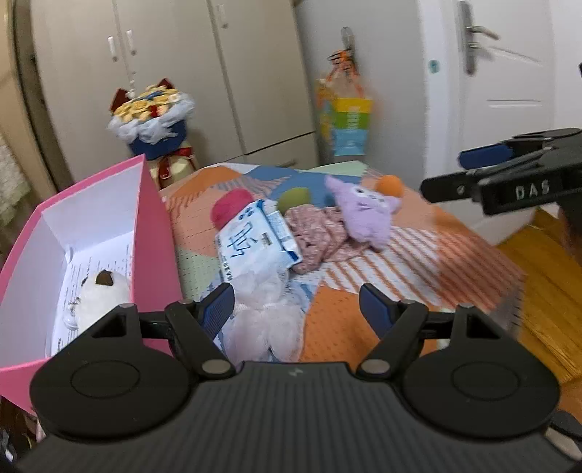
Operator: What distance separates the spot at (194, 146) from the camera? Tell me briefly.
Robot: About 98.6 cm from the camera.
Operator: What is the depth value of the spot at (93, 241)? Answer in a sentence.
Robot: That's 34.2 cm.
Operator: the spot at (308, 313) or the spot at (128, 123) nearer to camera
Answer in a sentence.
Robot: The spot at (308, 313) is in front.
Operator: Please tell me the depth of the spot at (168, 214) as seen from the camera. Tell me briefly.
Robot: About 40.2 cm.
Operator: What is the distance between the camera and the spot at (108, 60)? Tell me briefly.
Robot: Roughly 66.2 cm from the viewpoint.
Operator: Depth to the spot at (248, 27), please. Tell me briefly.
Robot: About 85.1 cm from the camera.
